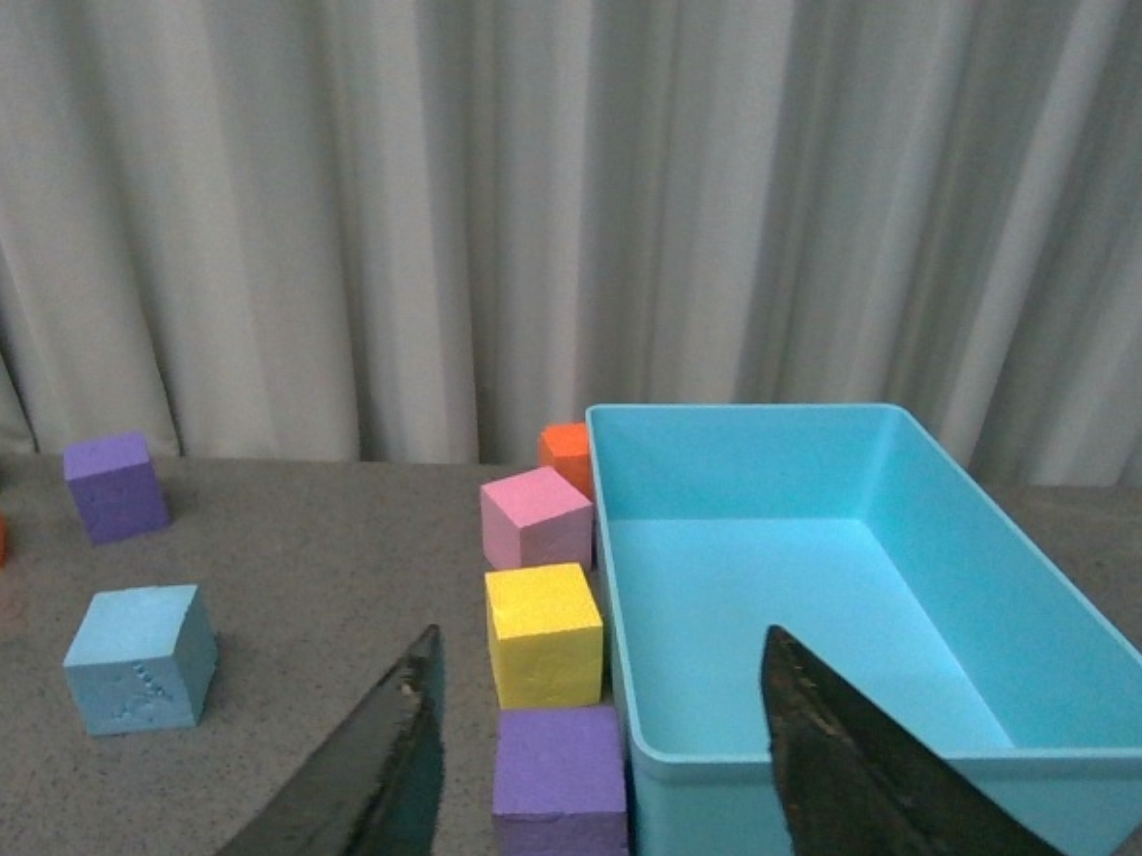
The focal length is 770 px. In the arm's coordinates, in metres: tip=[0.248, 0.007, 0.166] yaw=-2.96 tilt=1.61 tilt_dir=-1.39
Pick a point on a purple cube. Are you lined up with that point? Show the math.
Purple cube: pixel (563, 793)
Where the gripper would land if it went straight down: below the image
Error right in the image: about 0.002 m
Error up in the image: about 0.154 m
Image right, in the arm's axes = (cos(yaw), sin(yaw)) = (cos(-2.96), sin(-2.96)) = (-0.984, -0.181)
Image up, in the arm's axes = (-sin(yaw), cos(yaw)) = (0.181, -0.984)
Move = error right * image right + error up * image up = 0.002 * (-0.984, -0.181) + 0.154 * (0.181, -0.984) = (0.026, -0.152) m
Goal = tip + move = (0.248, 0.007) + (0.026, -0.152) = (0.274, -0.145) m
Length of the move = sqrt(0.026^2 + (-0.152)^2) = 0.154 m
Lined up (within 0.02 m)? 0.154 >= 0.02, so no
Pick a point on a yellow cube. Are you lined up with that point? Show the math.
Yellow cube: pixel (543, 634)
Where the gripper would land if it went straight down: below the image
Error right in the image: about -0.005 m
Error up in the image: about 0.254 m
Image right, in the arm's axes = (cos(yaw), sin(yaw)) = (cos(-2.96), sin(-2.96)) = (-0.984, -0.181)
Image up, in the arm's axes = (-sin(yaw), cos(yaw)) = (0.181, -0.984)
Move = error right * image right + error up * image up = -0.005 * (-0.984, -0.181) + 0.254 * (0.181, -0.984) = (0.051, -0.249) m
Goal = tip + move = (0.248, 0.007) + (0.051, -0.249) = (0.299, -0.242) m
Length of the move = sqrt(0.051^2 + (-0.249)^2) = 0.254 m
Lined up (within 0.02 m)? 0.254 >= 0.02, so no
